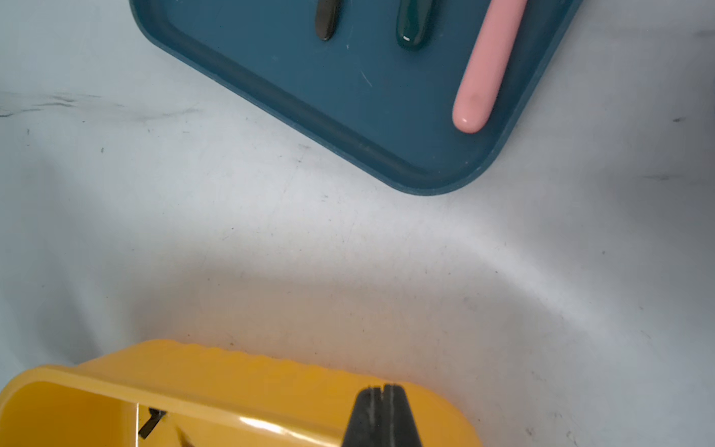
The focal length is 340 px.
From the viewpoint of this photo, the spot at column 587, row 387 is 14.2 centimeters away.
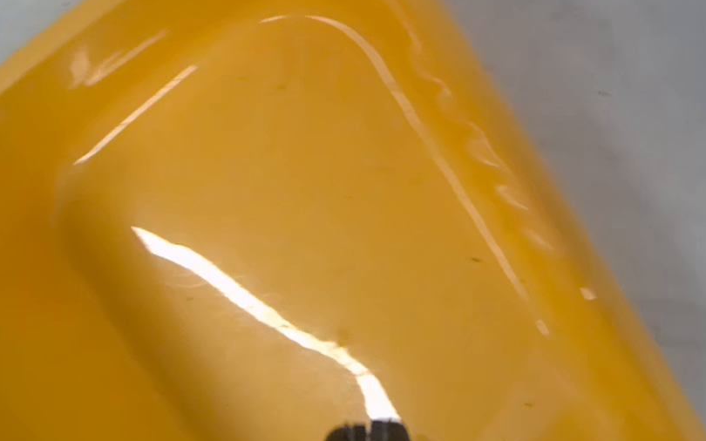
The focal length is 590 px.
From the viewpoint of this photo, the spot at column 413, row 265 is 21.2 centimeters away.
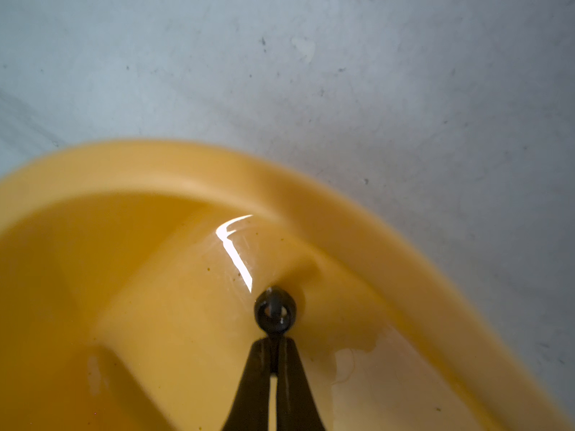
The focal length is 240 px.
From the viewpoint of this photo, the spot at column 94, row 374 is 11.1 centimeters away.
